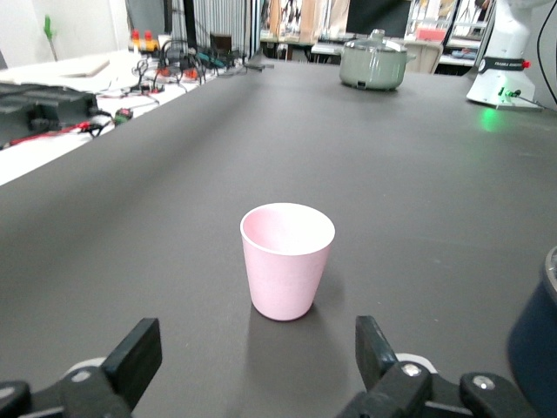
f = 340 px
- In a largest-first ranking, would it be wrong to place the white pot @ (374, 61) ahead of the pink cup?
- no
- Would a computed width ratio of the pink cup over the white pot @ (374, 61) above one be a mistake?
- yes
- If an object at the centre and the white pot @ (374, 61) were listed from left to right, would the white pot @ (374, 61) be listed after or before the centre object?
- after
